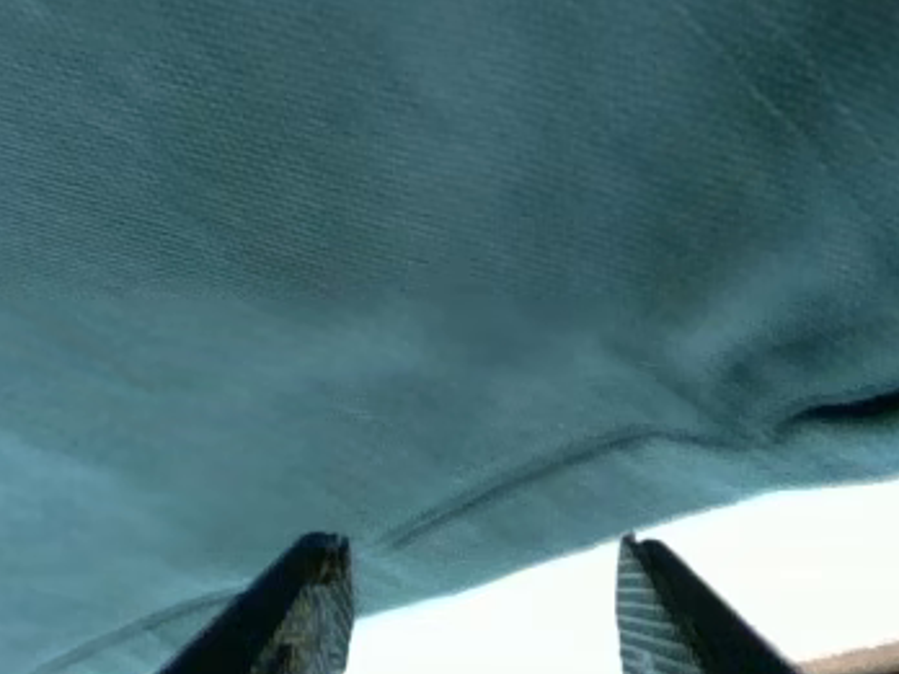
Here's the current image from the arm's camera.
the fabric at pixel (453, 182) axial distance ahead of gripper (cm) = 1.4
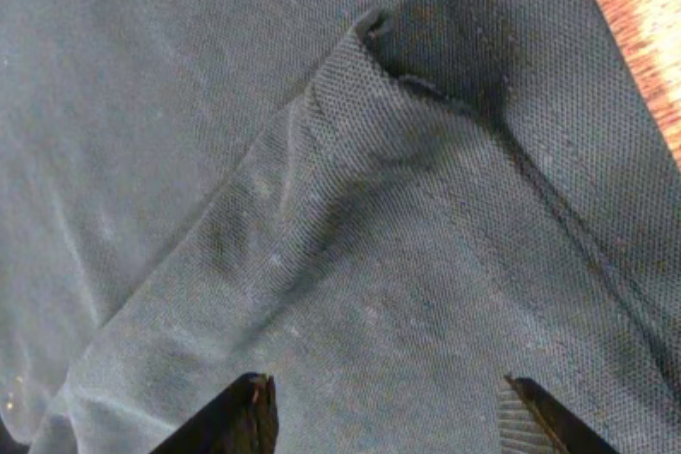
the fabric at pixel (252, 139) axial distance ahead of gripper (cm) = 6.6
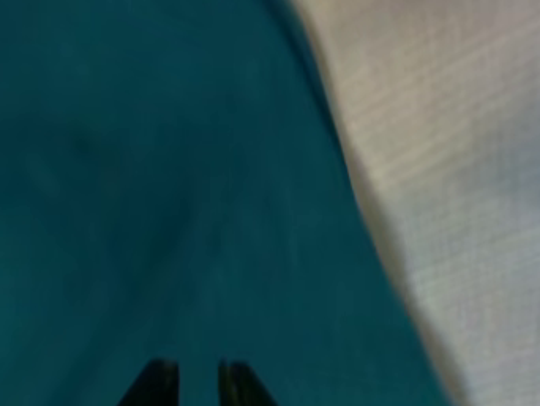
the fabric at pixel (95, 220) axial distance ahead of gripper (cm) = 10.9
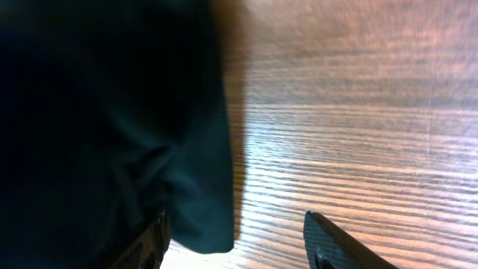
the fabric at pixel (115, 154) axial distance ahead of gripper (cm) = 8.6
